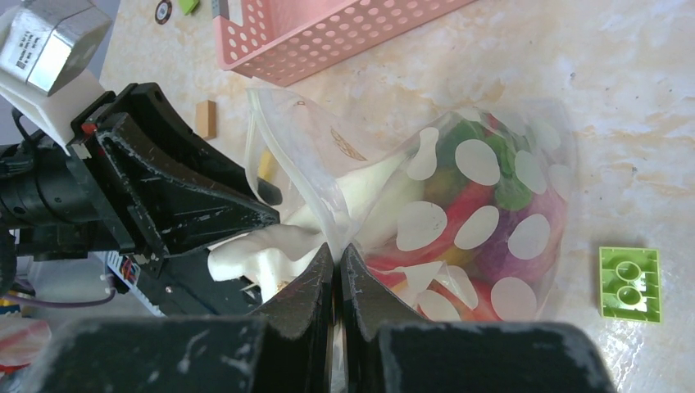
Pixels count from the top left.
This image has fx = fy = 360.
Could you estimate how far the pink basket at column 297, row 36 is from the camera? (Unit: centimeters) Roughly 31.5 cm.
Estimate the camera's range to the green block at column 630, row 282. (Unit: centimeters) 23.2 cm.
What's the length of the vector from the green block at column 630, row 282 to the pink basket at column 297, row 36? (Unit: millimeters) ~318 mm
